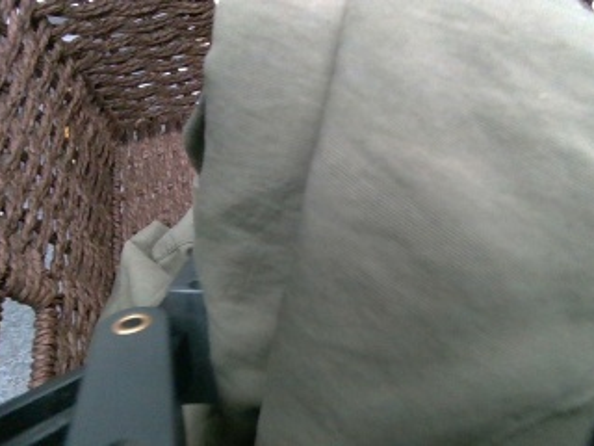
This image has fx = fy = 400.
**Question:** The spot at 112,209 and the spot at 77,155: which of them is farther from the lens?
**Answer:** the spot at 112,209

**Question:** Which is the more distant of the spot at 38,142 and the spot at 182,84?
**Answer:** the spot at 182,84

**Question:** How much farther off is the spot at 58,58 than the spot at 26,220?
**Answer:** 5.0 centimetres

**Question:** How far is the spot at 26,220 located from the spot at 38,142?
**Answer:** 4.0 centimetres

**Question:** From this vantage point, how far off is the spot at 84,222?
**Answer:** 21.1 centimetres

